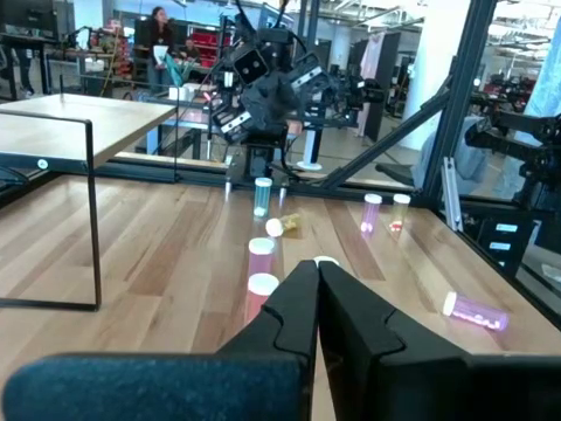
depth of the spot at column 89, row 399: 35 millimetres.
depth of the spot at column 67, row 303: 368 millimetres.
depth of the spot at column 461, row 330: 403 millimetres.
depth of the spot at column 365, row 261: 526 millimetres.
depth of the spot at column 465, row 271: 531 millimetres.
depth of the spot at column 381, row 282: 479 millimetres.
